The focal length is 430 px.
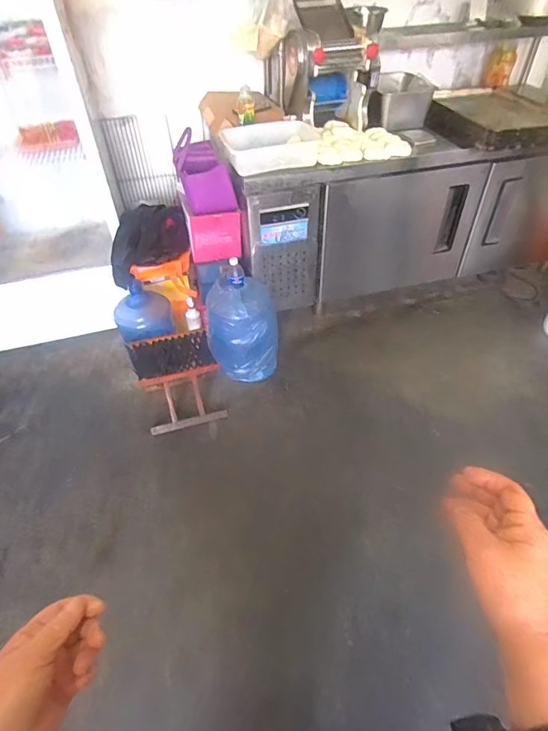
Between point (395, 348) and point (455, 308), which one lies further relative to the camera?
point (455, 308)

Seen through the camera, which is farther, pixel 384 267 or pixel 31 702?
pixel 384 267

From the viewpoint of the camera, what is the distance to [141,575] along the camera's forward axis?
52.83 inches

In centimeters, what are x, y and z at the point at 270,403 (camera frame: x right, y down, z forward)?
(-1.4, 16.1, 183.0)

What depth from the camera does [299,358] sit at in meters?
1.99

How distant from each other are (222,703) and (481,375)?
160.0cm

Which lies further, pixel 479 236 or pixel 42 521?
pixel 479 236

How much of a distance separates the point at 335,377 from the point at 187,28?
5.500 ft

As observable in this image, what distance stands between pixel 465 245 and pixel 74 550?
82.45 inches

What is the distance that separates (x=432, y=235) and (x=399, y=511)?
1.26 m

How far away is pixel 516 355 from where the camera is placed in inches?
83.68

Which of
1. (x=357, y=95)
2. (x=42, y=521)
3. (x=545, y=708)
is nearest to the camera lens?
(x=545, y=708)

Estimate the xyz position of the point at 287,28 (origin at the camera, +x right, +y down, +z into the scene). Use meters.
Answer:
(0.052, -1.348, 1.716)

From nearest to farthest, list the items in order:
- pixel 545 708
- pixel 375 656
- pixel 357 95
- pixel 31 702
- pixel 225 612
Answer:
pixel 545 708 → pixel 31 702 → pixel 375 656 → pixel 225 612 → pixel 357 95

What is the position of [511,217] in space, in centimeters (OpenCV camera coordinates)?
(135.4, -84.4, 243.9)

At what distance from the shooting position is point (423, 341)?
205.4cm

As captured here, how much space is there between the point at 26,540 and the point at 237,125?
1713 mm

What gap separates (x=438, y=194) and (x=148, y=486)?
1.72m

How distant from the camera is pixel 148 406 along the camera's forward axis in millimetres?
1820

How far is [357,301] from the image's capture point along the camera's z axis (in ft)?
7.24

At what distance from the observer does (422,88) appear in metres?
1.81

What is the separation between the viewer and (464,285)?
102.07 inches

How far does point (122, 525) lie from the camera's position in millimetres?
1467
